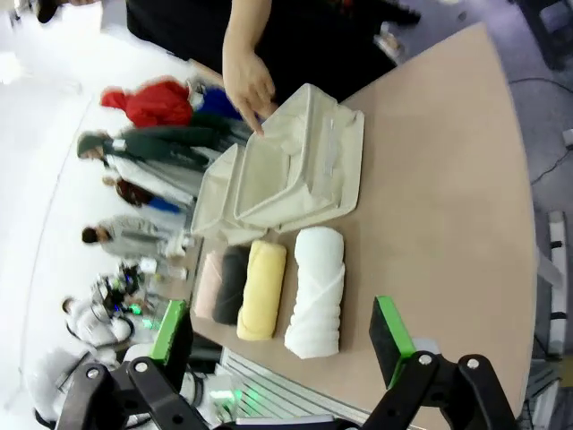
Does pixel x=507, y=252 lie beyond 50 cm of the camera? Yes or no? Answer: No.
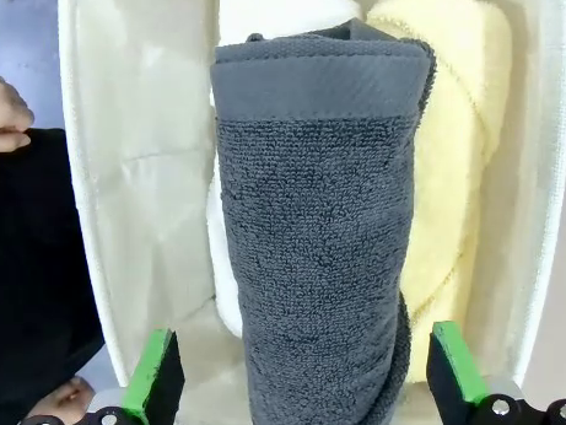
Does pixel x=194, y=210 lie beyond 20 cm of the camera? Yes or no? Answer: Yes.
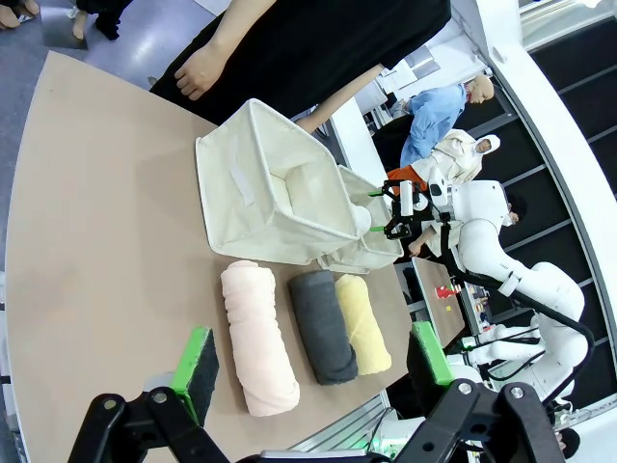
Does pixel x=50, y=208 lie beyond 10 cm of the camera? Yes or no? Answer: Yes.
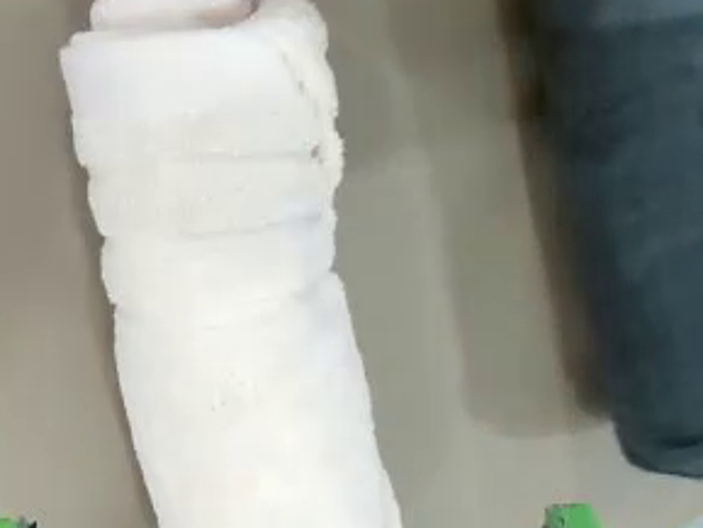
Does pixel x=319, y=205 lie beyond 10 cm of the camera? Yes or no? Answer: Yes.
